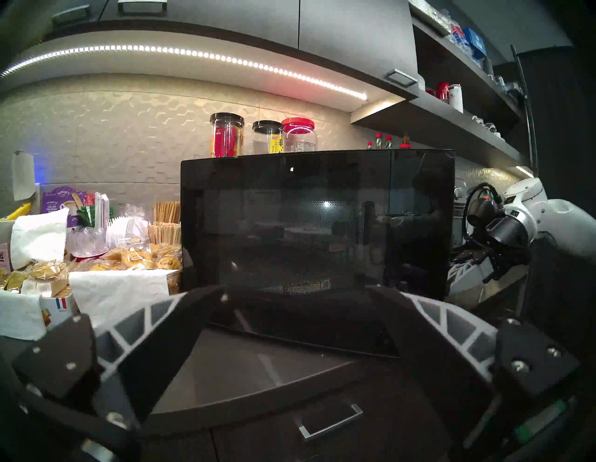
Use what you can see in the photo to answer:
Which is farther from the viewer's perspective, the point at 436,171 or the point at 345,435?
the point at 345,435

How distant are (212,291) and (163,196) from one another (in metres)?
0.735

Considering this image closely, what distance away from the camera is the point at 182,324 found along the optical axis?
8.6 centimetres

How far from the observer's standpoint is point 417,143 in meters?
1.221

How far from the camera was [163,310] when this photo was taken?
0.273ft

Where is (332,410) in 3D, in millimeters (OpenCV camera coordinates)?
(57, 285, 323)

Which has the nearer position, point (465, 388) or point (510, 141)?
point (465, 388)

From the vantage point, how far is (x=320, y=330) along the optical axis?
33.2 centimetres

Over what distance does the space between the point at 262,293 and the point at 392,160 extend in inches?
10.59

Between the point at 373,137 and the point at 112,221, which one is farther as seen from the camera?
the point at 373,137

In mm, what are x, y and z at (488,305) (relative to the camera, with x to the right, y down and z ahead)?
(520, 204, 534)

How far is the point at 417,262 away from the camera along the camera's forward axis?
10.88 inches

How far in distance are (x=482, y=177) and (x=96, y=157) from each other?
238.5 cm

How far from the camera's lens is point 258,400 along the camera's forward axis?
261 mm

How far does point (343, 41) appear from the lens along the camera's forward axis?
546 millimetres

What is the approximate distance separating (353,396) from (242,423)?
0.602 feet

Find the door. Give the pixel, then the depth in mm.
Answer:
[315, 225], 320 mm

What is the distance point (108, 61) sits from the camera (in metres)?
0.507
